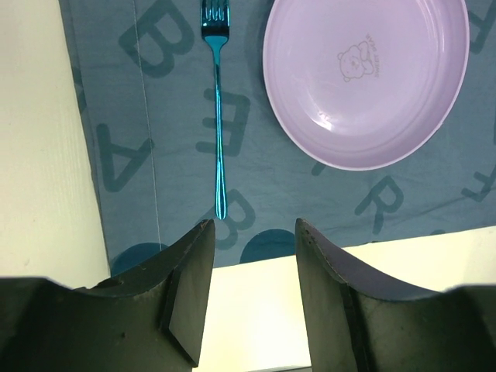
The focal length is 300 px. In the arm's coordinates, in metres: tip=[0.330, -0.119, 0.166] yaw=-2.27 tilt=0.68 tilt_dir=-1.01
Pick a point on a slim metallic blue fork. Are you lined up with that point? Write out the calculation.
Slim metallic blue fork: at (217, 116)
Spot straight below the gripper: (217, 172)
Error right in the image ≈ 0.001 m
Error up in the image ≈ 0.052 m
Image right, in the arm's axes = (cos(yaw), sin(yaw)) = (cos(-2.27), sin(-2.27)) = (-0.644, -0.765)
Image up, in the arm's axes = (-sin(yaw), cos(yaw)) = (0.765, -0.644)
Move = error right · image right + error up · image up = 0.001 · (-0.644, -0.765) + 0.052 · (0.765, -0.644) = (0.039, -0.034) m
New position = tip + move = (0.330, -0.119) + (0.039, -0.034) = (0.369, -0.153) m
Distance to move = √(0.039² + (-0.034)²) = 0.052 m
Lined up (within 0.02 m)? 0.052 ≥ 0.02, so no
